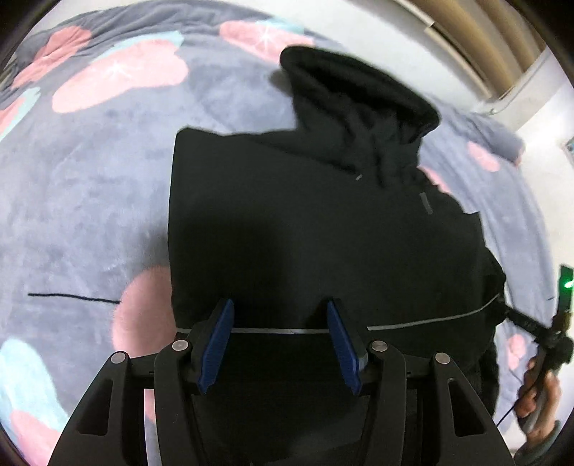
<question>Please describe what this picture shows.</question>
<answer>The picture shows a black garment spread on a patterned grey-blue fabric, with dark gripper fingers bearing blue tips in the foreground and part of another mechanical gripper at the right edge.</answer>
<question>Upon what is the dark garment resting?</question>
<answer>The dark garment is resting on a grey-blue fabric with pink and pale blue rounded patches.</answer>
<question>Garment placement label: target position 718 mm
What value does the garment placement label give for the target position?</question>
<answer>The label gives a target position of 718 mm.</answer>
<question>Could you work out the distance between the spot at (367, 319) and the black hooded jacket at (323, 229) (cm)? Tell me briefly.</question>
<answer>About 7.0 centimetres.</answer>
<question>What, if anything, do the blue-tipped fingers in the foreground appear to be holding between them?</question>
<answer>The blue-tipped fingers are spread apart and do not appear to be holding anything between them.</answer>
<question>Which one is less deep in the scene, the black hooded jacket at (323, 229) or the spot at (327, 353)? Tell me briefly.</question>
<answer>Closer: the spot at (327, 353)</answer>
